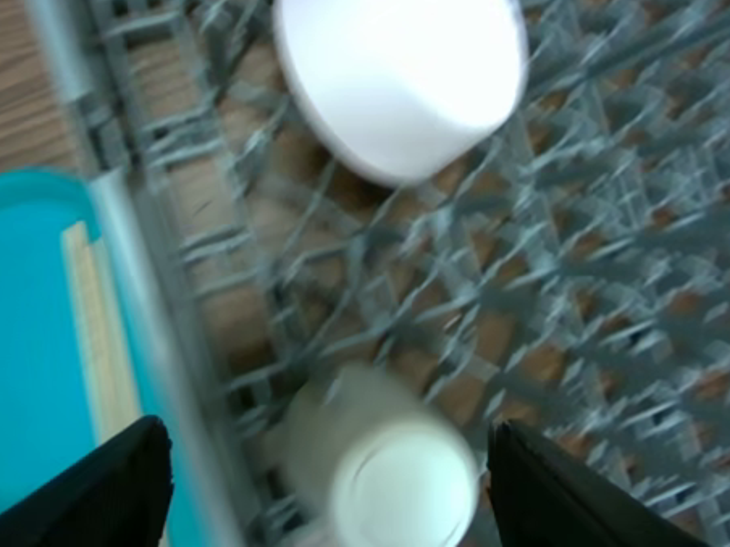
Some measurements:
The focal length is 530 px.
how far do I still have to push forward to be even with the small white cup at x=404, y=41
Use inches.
I'd say 6.2 inches.
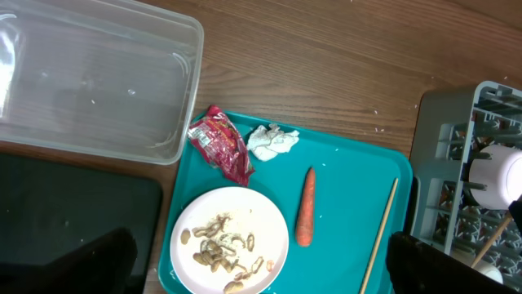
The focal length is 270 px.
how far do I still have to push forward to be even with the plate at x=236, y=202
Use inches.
I'd say 10.8 inches.
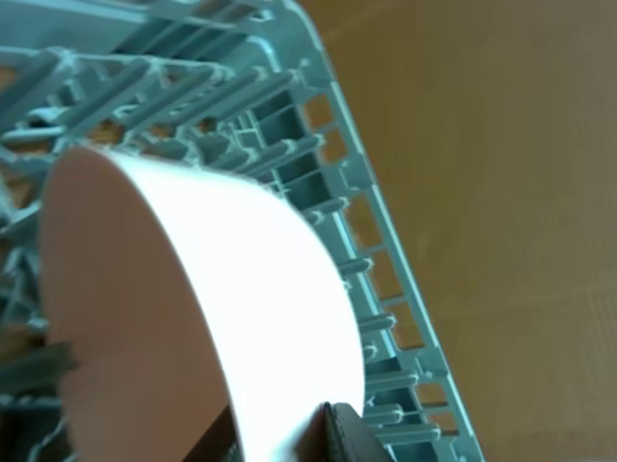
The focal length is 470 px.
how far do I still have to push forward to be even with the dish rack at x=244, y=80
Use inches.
I'd say 10.6 inches.
